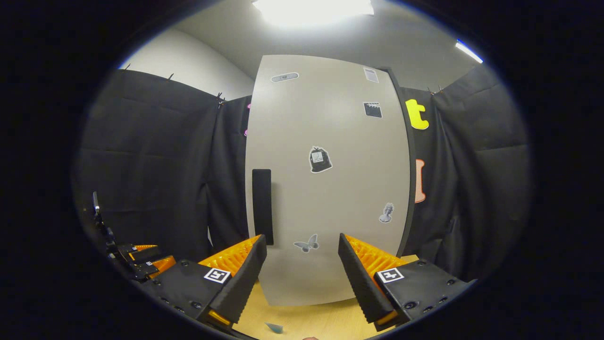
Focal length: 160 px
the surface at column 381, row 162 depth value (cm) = 27
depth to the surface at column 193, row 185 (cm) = 79
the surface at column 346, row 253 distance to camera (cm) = 12
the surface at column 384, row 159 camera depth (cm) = 27
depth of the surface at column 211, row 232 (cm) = 74
